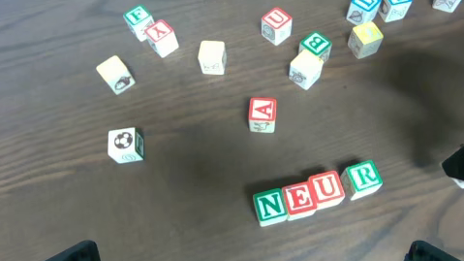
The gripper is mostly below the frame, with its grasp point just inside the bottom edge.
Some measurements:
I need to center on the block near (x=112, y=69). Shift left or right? Left
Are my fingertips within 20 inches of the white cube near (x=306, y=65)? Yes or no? Yes
